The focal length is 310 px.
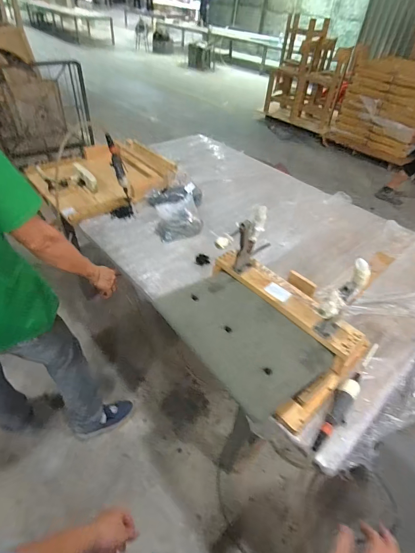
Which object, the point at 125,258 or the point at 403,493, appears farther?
the point at 403,493

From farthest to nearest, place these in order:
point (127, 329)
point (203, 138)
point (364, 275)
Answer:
point (203, 138), point (127, 329), point (364, 275)

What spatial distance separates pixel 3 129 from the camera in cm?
223.2

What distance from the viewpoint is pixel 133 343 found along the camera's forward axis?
5.084 feet

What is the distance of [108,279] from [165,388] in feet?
2.18

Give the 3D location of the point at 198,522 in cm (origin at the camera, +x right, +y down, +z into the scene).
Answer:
(-3.7, 98.8, 122.8)

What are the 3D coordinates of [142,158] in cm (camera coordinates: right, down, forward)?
(-34.1, -61.8, 160.5)

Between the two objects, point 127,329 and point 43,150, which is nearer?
point 127,329

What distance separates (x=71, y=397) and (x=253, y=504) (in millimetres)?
861

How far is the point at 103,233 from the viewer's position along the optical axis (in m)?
1.27

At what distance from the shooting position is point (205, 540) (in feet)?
3.92

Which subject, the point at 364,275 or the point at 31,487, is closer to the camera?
the point at 364,275

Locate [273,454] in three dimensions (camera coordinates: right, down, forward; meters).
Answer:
(0.283, 0.762, 1.310)

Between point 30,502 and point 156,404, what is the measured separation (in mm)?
597

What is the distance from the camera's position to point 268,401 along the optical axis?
710 mm

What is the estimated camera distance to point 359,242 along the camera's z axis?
4.176ft

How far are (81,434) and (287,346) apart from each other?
1.06 m

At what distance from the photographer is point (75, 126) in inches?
92.65

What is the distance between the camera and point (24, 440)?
136.3cm

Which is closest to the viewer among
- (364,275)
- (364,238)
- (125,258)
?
(364,275)

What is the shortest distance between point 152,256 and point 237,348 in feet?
1.86

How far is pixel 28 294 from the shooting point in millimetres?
913

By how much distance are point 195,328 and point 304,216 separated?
3.084ft
